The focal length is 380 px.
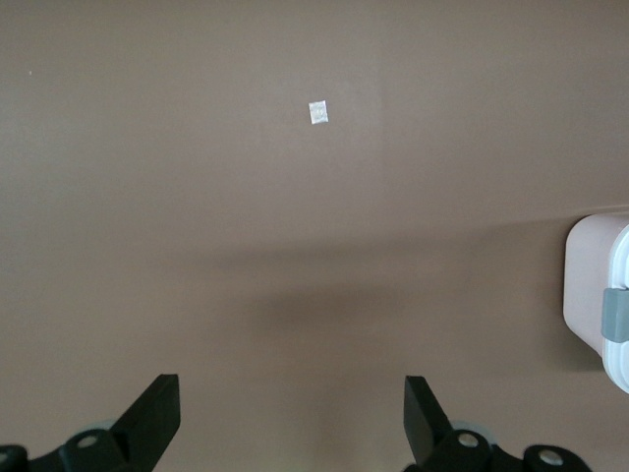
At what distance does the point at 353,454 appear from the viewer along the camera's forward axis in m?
0.666

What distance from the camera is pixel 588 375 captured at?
0.620 meters

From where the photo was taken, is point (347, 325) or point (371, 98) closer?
point (371, 98)

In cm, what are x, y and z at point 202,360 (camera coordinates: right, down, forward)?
(-19.3, 20.2, 63.8)

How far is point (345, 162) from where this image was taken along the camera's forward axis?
566 millimetres

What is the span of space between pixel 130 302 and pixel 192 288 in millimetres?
107

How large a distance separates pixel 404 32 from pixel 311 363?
1.713 ft

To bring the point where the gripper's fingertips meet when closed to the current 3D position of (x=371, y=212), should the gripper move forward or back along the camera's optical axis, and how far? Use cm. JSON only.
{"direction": "forward", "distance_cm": 41.6}

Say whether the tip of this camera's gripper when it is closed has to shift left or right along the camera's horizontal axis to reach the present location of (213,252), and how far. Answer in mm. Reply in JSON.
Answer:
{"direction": "left", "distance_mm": 153}

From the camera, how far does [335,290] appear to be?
1.995ft

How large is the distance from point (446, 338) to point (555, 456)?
55.1 cm

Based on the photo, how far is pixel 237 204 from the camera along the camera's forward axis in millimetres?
584

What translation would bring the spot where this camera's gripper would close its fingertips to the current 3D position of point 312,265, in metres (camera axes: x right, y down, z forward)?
(0.002, -0.022, 0.436)

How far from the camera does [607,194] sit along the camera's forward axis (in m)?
0.560

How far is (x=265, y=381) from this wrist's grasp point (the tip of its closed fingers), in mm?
518

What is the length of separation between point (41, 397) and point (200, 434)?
0.284m

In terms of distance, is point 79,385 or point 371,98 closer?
point 371,98

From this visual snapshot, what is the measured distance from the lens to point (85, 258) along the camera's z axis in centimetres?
60.5

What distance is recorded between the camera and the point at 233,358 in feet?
2.088

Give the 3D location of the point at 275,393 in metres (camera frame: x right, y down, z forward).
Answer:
(-0.072, 0.262, 0.649)

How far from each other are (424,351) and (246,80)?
0.504 meters

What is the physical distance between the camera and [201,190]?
1.905 ft

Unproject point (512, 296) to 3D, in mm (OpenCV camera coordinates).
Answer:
(308, 89, 599)

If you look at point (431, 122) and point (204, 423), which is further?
point (204, 423)

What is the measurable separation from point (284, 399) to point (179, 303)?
0.242 meters
